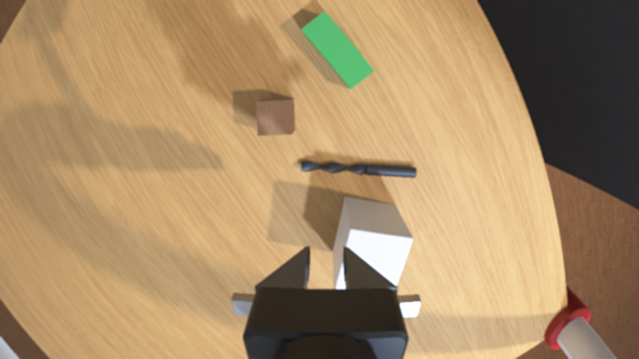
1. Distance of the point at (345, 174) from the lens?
~0.278 m
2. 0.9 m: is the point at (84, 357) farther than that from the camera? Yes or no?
no
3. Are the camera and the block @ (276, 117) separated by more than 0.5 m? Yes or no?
no
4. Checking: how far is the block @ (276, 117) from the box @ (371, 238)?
~0.120 m
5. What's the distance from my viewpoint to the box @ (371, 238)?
~0.222 m
